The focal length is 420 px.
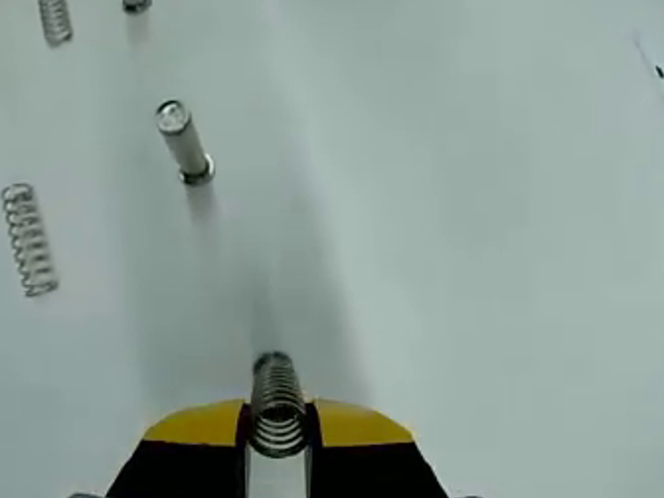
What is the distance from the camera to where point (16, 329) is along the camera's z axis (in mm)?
146

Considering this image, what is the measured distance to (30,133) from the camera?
159 millimetres

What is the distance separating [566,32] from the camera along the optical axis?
23.1 cm

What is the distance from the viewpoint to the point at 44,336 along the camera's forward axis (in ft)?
0.488

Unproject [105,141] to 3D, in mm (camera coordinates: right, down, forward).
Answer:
(-102, -49, 166)

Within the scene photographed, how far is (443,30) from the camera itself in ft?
0.682

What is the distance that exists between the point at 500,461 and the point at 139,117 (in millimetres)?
241

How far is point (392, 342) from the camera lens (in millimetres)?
176

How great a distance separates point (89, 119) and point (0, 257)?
0.080 meters

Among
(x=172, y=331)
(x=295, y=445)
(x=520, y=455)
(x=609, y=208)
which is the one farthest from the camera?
(x=609, y=208)

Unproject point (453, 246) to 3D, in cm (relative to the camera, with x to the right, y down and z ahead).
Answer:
(5.6, -0.1, 18.8)

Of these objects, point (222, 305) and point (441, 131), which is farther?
point (441, 131)

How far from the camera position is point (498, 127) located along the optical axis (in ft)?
0.667

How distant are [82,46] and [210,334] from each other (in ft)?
0.529

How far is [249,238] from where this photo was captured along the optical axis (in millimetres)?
171

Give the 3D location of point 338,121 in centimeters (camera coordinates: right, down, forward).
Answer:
(0.4, -5.8, 18.7)

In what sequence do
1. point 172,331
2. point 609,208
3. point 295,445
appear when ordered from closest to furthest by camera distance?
1. point 295,445
2. point 172,331
3. point 609,208

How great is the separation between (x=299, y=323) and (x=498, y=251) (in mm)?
101

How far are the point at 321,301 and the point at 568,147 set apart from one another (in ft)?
0.553

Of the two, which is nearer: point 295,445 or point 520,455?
point 295,445

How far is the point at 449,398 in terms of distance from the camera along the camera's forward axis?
0.177 metres

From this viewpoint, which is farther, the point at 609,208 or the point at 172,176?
the point at 609,208

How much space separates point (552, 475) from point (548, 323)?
8.7cm
